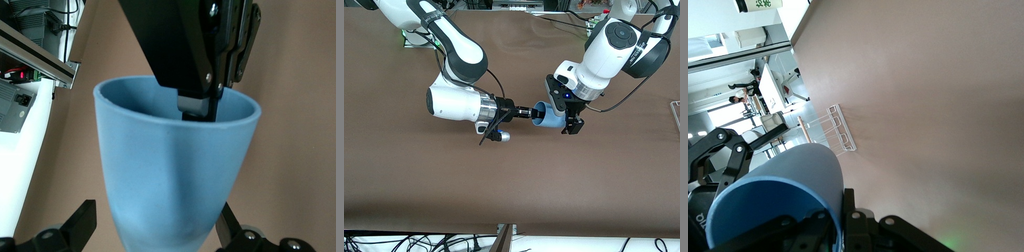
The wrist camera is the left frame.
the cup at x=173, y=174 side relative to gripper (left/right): Right.
